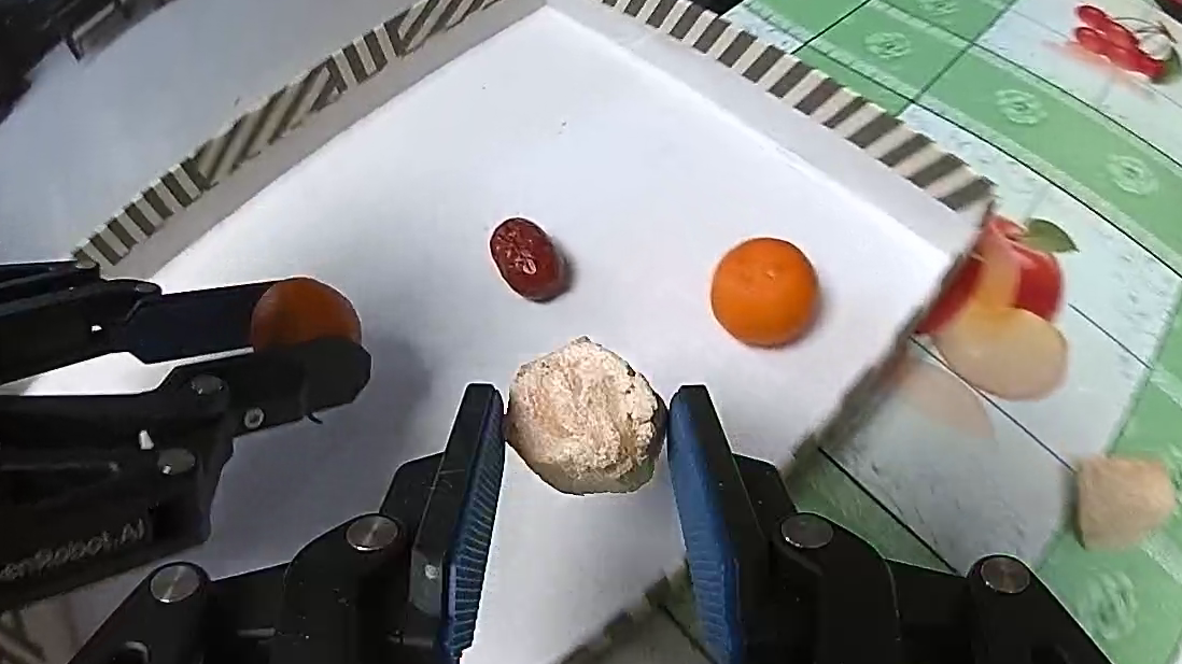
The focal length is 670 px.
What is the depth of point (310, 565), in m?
0.070
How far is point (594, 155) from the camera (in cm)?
24.3
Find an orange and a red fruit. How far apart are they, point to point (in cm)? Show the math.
Orange: at (762, 282), depth ≈ 17.5 cm
Red fruit: at (523, 253), depth ≈ 20.2 cm
Difference across the image ≈ 6.7 cm
Depth difference = 20.2 − 17.5 = 2.7 cm
Total distance = √(difference across the image² + depth difference²) = √(6.7² + 2.7²) = 7.2 cm
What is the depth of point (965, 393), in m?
0.166
